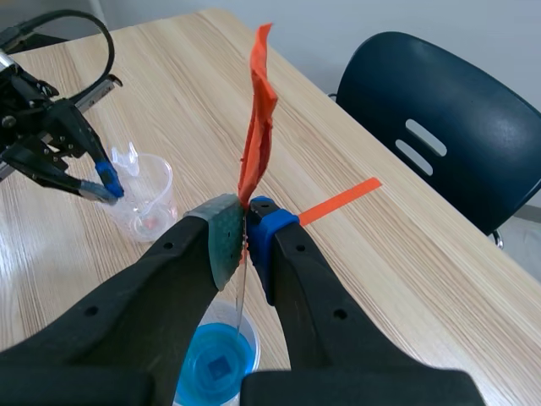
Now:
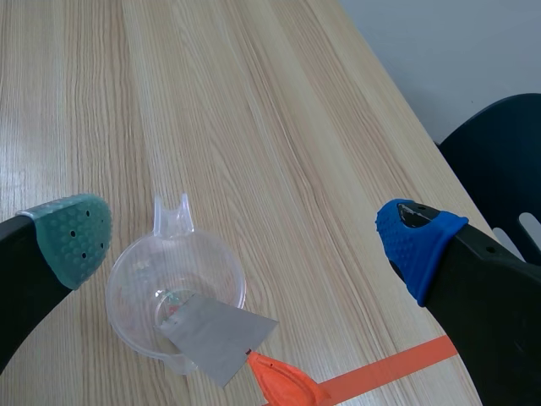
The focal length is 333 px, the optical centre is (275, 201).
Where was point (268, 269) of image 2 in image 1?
[204, 187]
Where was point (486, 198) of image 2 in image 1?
[378, 119]
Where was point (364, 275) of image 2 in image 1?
[273, 175]
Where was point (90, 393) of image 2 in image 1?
[101, 274]
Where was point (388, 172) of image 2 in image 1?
[284, 113]
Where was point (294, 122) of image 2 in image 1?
[210, 99]
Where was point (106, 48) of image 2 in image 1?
[67, 88]
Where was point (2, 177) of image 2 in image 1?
[17, 177]
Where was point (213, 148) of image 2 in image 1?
[155, 128]
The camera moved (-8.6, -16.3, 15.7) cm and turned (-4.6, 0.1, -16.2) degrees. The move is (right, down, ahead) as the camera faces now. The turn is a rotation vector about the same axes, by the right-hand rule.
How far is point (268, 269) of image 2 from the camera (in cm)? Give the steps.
Match in image 1: (204, 187)
Lens distortion: small
With the camera's turn undone = (204, 187) rotated by (4.6, -0.1, 16.2) degrees = (213, 141)
Parallax in y = 141 - 269 = -128 px
Pixels from centre = 141 - 201 = -60 px
Depth = (focal length * move down - pixels from centre * move ahead) / parallax = (333 * (-16.3) - (-60) * 15.7) / (-128) = (-5427.9 - (-942)) / (-128) = -4485.9 / (-128) = 35.0 cm
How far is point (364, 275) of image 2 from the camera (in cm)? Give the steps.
Match in image 1: (273, 175)
Lens distortion: small
With the camera's turn undone = (273, 175) rotated by (4.6, -0.1, 16.2) degrees = (284, 149)
Parallax in y = 149 - 275 = -126 px
Pixels from centre = 149 - 201 = -52 px
Depth = (focal length * move down - pixels from centre * move ahead) / parallax = (333 * (-16.3) - (-52) * 15.7) / (-126) = (-5427.9 - (-816.4)) / (-126) = -4611.5 / (-126) = 36.6 cm
